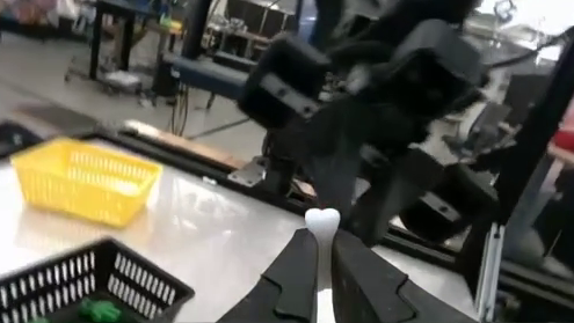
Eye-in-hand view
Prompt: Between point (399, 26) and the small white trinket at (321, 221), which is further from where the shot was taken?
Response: point (399, 26)

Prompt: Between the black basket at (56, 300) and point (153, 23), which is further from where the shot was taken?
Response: point (153, 23)

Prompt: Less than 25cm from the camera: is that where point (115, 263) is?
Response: no

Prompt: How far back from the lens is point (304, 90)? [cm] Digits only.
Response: 24.4

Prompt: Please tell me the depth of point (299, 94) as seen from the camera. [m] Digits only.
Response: 0.245

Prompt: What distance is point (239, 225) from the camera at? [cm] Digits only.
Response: 57.3

